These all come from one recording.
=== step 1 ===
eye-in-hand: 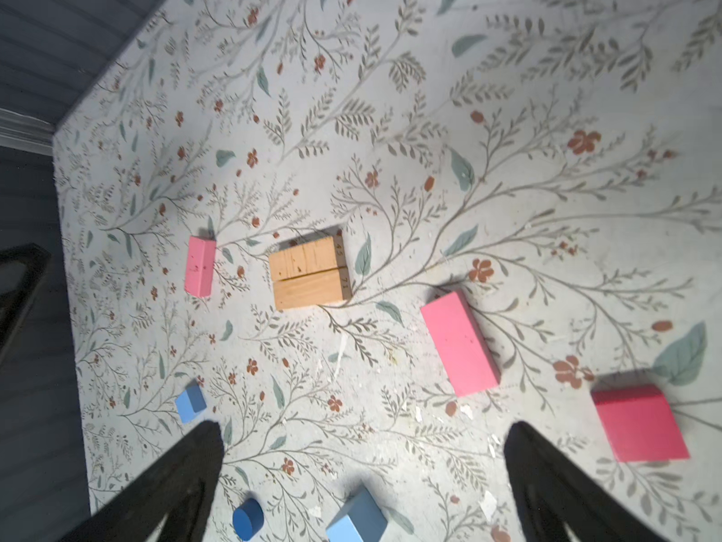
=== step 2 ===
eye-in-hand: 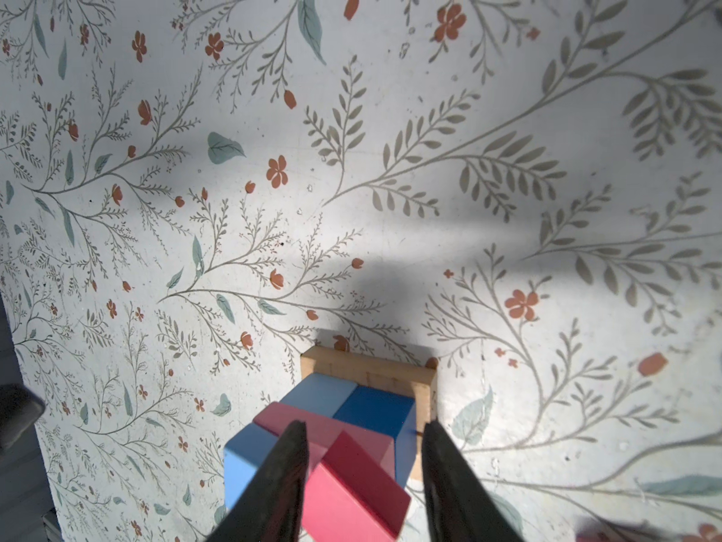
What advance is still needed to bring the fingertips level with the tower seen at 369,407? 3.4 cm
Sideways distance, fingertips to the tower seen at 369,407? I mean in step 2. right 0.3 cm
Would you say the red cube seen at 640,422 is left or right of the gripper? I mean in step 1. right
